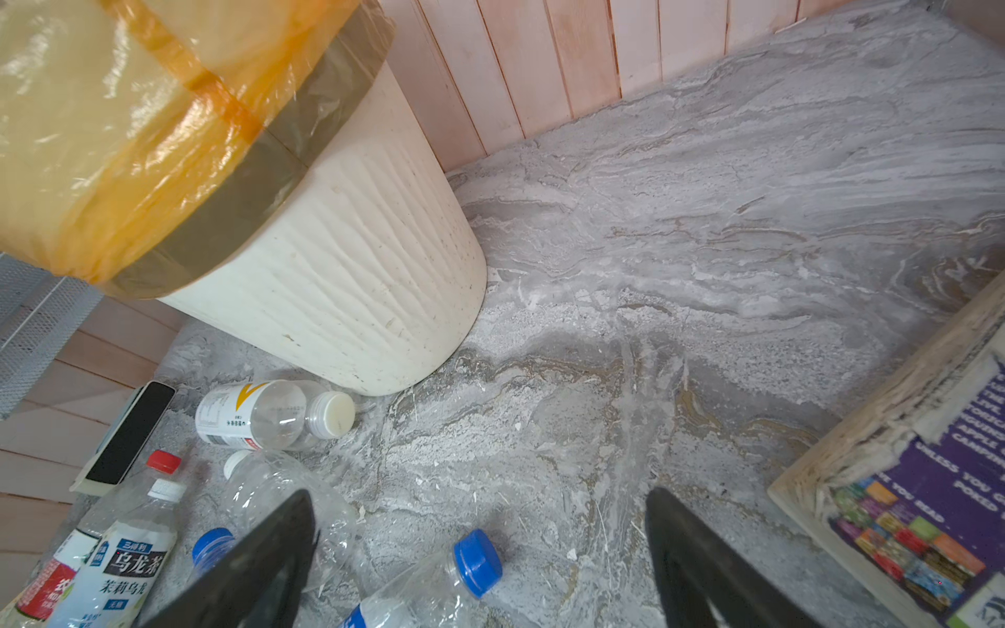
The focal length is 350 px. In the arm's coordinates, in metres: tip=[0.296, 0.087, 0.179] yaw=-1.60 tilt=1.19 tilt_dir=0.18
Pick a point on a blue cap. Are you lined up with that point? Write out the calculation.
Blue cap: pixel (479, 563)
Spot straight below the gripper: (601, 561)
Gap right in the image: about -0.064 m
Gap up in the image: about -0.001 m
Image right, in the arm's axes = (cos(yaw), sin(yaw)) = (cos(-1.60), sin(-1.60)) = (-0.029, -1.000)
Image up, in the arm's axes = (-sin(yaw), cos(yaw)) = (1.000, -0.029)
Move = gap right * image right + gap up * image up = -0.064 * (-0.029, -1.000) + (-0.001) * (1.000, -0.029) = (0.001, 0.064) m
Target = tip + move = (0.296, 0.087) + (0.001, 0.064) = (0.297, 0.151) m
Length of the move = sqrt(0.001^2 + 0.064^2) = 0.064 m
Lined up (within 0.02 m)? 0.064 >= 0.02, so no
